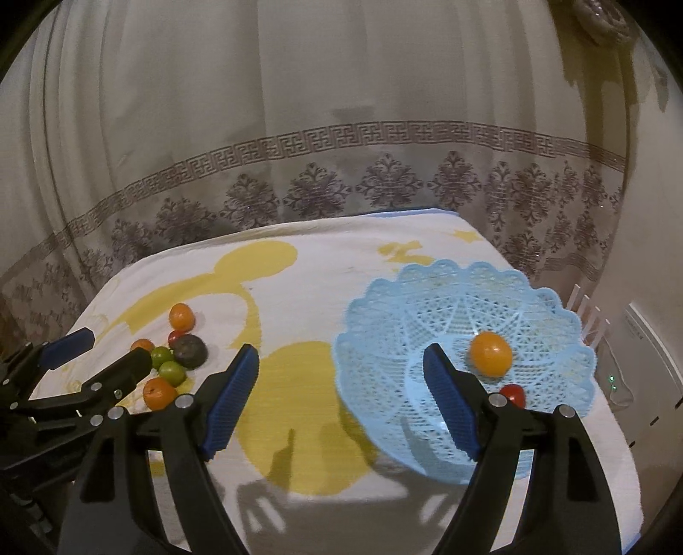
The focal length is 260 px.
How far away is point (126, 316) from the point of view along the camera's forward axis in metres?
0.327

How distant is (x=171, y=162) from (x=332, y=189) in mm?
373

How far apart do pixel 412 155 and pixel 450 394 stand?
51.4 centimetres

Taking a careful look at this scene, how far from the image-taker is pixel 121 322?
319 mm

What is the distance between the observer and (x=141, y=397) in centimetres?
21.8

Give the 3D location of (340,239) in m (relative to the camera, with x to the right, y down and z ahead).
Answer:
(0.002, -0.068, 0.433)

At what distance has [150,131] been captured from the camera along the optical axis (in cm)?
39.0

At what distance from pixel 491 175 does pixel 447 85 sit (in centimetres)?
20.8

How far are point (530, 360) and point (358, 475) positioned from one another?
7.04 inches

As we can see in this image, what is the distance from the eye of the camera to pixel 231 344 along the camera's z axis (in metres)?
0.281

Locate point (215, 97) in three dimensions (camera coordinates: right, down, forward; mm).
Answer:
(-241, -358, 381)

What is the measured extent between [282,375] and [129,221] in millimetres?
591

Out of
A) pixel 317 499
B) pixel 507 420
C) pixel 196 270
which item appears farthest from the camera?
pixel 196 270

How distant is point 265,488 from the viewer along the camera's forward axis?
0.150 meters

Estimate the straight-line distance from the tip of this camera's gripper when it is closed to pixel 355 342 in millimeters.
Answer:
79

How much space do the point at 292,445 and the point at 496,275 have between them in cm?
24.9

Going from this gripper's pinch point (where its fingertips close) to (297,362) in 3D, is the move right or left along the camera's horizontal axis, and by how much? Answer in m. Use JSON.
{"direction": "left", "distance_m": 0.042}

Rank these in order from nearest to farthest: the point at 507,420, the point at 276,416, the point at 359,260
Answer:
the point at 507,420
the point at 276,416
the point at 359,260

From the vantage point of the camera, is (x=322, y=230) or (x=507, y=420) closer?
(x=507, y=420)

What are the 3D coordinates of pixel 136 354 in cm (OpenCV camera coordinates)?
(-11.7, 4.3, 11.5)

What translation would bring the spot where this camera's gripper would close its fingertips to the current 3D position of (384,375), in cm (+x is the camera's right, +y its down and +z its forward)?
(3.7, 4.2, 7.8)

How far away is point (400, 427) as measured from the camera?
163 millimetres

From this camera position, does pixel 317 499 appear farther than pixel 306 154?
No

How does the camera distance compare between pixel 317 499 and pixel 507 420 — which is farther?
pixel 317 499

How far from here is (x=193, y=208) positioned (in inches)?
19.88

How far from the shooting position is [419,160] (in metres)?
0.492

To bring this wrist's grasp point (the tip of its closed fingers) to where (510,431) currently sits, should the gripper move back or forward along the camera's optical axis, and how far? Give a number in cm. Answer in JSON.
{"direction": "back", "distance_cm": 7.4}
